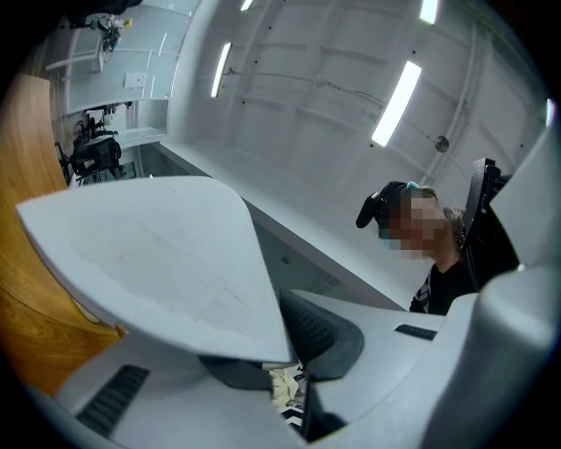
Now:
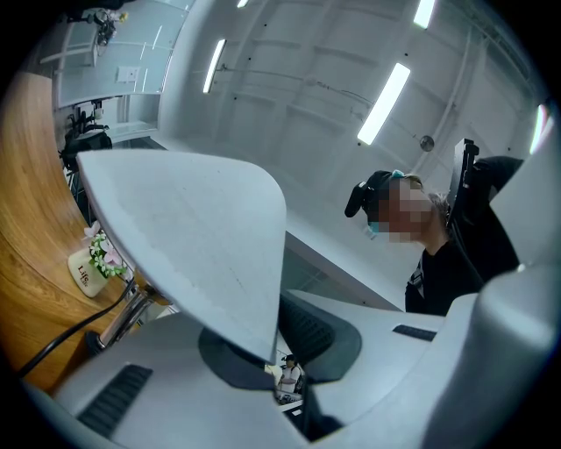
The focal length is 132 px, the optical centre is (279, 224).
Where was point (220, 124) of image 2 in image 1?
[229, 128]
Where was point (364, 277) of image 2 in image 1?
[379, 284]
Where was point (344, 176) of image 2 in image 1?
[357, 179]
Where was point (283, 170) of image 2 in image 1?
[294, 174]
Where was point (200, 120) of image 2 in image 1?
[209, 125]
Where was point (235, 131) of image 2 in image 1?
[244, 135]
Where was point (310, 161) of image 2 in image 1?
[322, 164]
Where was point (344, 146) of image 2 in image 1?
[357, 147]
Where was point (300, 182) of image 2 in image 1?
[311, 186]
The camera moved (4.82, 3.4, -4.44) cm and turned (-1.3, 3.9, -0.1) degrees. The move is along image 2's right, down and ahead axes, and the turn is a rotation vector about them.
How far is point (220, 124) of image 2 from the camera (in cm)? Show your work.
Same point in image 1: (229, 128)
Lens distortion: too large to triangulate
Depth by eye ≈ 265.8 cm
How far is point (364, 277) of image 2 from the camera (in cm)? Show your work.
Same point in image 1: (379, 284)
Lens distortion: too large to triangulate
Depth by eye ≈ 141.5 cm
